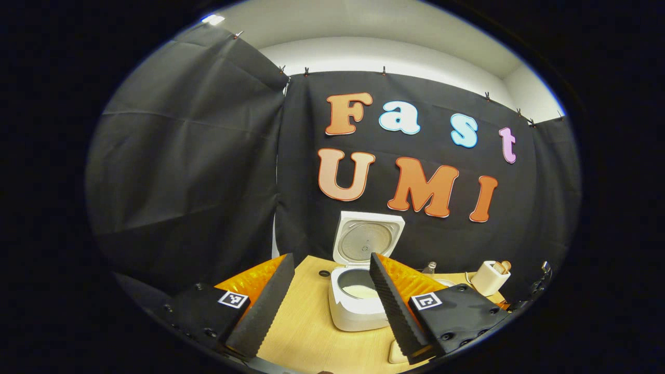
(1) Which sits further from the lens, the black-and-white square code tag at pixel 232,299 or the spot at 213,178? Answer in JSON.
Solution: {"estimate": "spot at 213,178"}
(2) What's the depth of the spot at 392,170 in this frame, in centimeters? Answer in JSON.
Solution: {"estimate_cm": 84.0}
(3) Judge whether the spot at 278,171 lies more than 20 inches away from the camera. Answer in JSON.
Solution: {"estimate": true}
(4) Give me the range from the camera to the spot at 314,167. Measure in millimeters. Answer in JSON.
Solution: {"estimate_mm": 1013}
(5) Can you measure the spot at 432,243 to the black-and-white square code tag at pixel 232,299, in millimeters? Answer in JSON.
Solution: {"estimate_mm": 1004}
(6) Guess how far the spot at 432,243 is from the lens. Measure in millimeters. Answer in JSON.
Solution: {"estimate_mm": 786}
